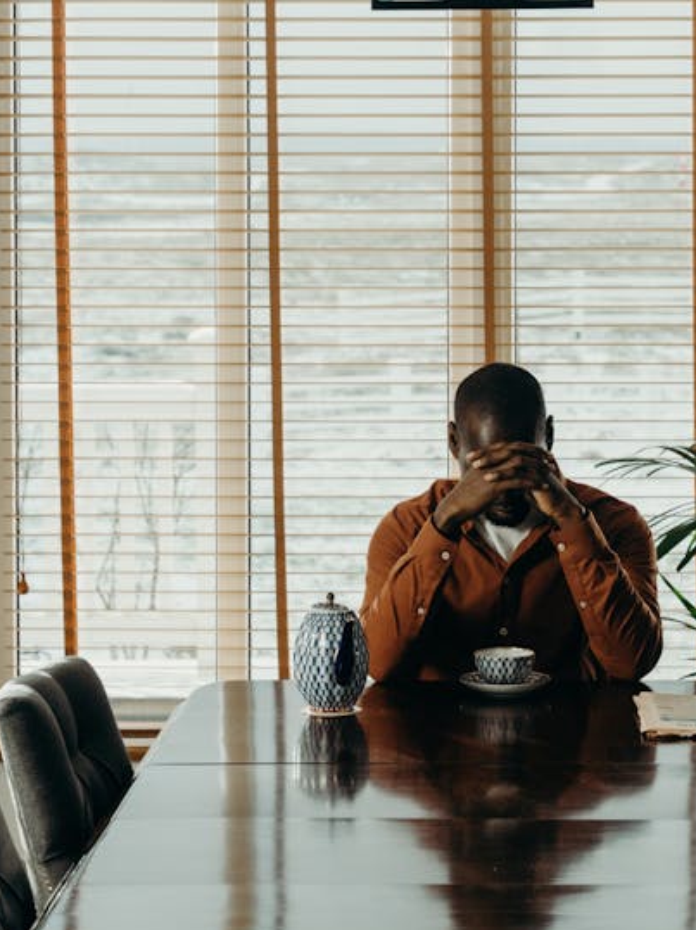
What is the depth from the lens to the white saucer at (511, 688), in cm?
311.9
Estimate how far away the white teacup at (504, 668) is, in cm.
311.5
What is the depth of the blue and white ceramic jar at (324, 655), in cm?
297.7
